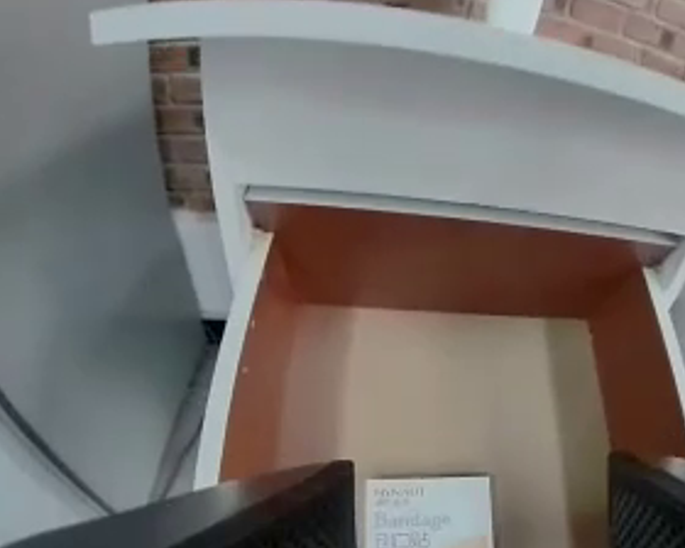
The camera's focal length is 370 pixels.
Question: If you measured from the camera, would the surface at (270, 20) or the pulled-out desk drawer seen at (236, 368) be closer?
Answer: the surface at (270, 20)

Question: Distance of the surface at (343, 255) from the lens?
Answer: 276 millimetres

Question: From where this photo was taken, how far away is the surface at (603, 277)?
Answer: 239 millimetres

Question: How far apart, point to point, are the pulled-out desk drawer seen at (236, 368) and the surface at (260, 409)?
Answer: 49 millimetres

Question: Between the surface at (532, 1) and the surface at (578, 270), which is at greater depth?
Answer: the surface at (532, 1)

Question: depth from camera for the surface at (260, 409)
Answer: 252 millimetres

